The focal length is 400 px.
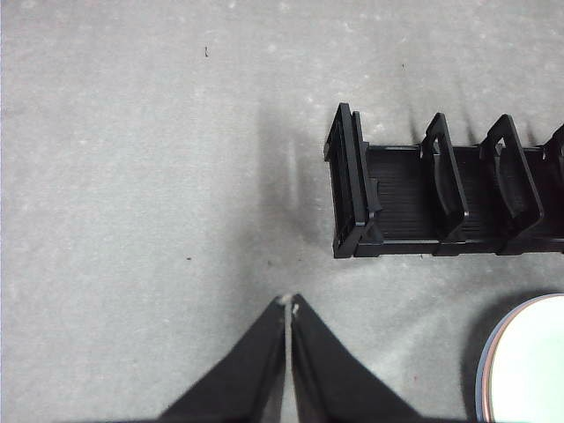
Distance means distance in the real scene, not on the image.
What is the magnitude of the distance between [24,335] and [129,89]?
263 mm

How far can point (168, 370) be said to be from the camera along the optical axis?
0.32 metres

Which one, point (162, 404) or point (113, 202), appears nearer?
point (162, 404)

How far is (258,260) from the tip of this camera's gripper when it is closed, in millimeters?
248

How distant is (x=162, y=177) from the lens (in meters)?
0.40

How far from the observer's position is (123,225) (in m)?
0.37

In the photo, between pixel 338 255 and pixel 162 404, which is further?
pixel 338 255

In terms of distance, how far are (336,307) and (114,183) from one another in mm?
242

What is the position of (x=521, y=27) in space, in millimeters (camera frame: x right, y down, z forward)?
(314, -249, 542)

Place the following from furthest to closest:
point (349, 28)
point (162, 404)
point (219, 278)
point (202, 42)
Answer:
point (349, 28) > point (202, 42) > point (219, 278) > point (162, 404)

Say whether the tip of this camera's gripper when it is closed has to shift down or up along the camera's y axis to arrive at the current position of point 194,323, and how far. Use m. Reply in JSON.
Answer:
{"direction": "down", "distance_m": 0.066}

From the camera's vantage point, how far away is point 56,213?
37.1cm

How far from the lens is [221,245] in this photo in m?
0.37

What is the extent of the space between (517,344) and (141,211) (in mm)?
353

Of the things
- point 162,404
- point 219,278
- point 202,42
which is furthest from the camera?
point 202,42

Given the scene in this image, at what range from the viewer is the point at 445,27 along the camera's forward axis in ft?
1.73

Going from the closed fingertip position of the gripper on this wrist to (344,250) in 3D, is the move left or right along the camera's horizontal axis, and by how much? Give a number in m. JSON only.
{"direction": "right", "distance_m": 0.049}

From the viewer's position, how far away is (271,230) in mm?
383

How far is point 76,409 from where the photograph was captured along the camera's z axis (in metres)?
0.31

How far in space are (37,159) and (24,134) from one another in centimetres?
3.5

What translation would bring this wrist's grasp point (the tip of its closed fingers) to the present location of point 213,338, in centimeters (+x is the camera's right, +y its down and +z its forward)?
(-6.4, 7.7, 21.4)

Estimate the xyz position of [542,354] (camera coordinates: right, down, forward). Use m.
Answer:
(0.220, 0.124, 0.349)

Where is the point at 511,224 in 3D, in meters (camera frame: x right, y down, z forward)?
(0.205, 0.011, 0.370)

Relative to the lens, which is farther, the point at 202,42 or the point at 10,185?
the point at 202,42

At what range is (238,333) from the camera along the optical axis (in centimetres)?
34.0

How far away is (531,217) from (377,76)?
24.2cm

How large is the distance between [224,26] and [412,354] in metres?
0.42
